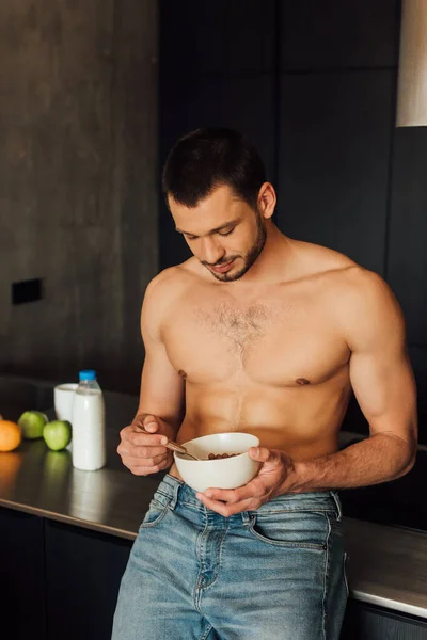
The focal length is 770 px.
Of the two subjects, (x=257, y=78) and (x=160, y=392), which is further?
(x=257, y=78)

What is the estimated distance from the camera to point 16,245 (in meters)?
2.79

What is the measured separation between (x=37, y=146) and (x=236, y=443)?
76.1 inches

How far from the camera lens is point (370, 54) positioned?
331 centimetres

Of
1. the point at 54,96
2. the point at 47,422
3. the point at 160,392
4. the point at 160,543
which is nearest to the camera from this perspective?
the point at 160,543

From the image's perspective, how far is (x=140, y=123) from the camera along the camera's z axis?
359 cm

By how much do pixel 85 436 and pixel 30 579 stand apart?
323 mm

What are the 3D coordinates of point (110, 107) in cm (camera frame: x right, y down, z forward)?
(-44, -91, 333)

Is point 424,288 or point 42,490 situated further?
point 424,288

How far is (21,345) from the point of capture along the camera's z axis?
2.87 m

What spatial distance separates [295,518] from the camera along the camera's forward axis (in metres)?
1.29

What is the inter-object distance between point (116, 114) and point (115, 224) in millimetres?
477

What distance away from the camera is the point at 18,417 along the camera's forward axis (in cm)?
210

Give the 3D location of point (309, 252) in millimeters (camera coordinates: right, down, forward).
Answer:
(177, -126, 1437)

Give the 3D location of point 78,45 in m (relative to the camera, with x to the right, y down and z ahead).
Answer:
(-0.53, -1.09, 3.06)

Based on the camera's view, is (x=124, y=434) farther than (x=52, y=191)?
No

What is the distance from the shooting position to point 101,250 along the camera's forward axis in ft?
11.0

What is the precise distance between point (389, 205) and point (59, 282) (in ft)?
4.78

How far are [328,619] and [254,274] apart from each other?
613mm

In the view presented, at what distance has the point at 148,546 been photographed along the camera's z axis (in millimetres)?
1318

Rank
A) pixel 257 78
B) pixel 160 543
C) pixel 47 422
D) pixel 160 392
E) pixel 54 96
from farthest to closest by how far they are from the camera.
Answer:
pixel 257 78 → pixel 54 96 → pixel 47 422 → pixel 160 392 → pixel 160 543

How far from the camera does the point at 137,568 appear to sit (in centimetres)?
130

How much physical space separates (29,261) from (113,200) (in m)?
0.68
